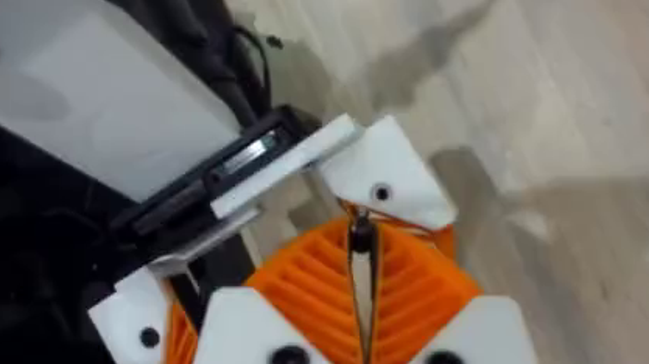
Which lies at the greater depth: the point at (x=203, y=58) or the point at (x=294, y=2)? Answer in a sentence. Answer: The point at (x=294, y=2), it's more distant.
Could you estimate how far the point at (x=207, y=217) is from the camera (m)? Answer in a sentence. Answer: The point at (x=207, y=217) sits about 0.260 m away.
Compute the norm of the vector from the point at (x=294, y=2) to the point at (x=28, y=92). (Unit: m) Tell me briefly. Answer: Straight line: 0.284 m.
